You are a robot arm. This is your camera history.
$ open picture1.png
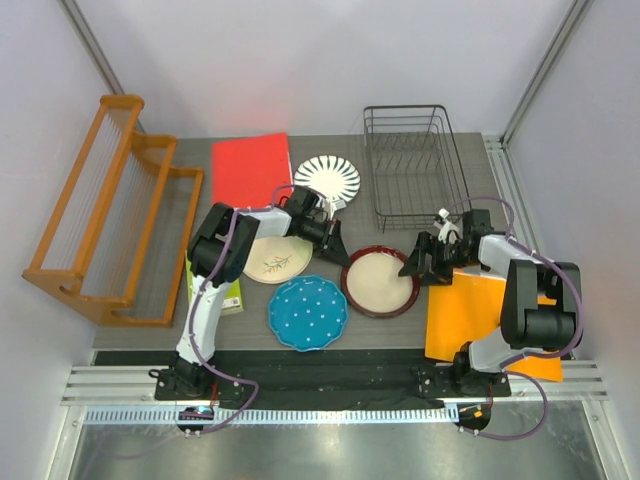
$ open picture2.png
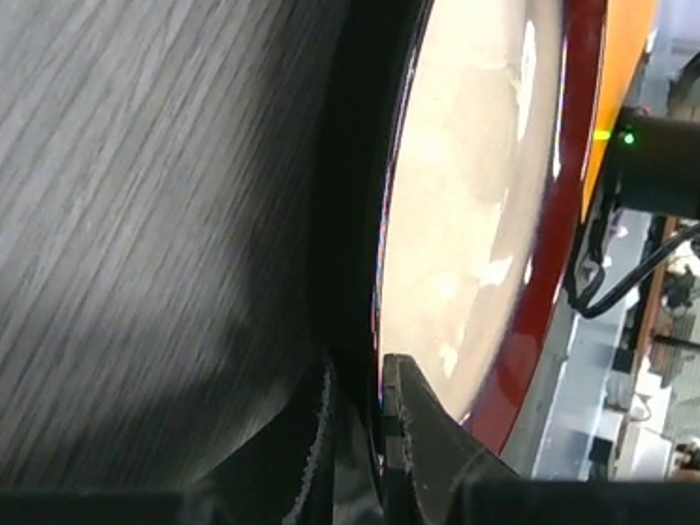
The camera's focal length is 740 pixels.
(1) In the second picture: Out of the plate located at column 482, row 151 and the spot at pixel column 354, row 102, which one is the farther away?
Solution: the plate located at column 482, row 151
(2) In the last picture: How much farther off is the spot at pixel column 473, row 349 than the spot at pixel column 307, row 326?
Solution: 3.3in
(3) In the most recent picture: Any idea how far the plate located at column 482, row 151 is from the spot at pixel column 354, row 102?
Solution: 3.6in
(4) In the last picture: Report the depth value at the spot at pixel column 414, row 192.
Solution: 7.1in
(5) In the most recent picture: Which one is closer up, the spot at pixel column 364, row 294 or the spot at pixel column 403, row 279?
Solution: the spot at pixel column 364, row 294
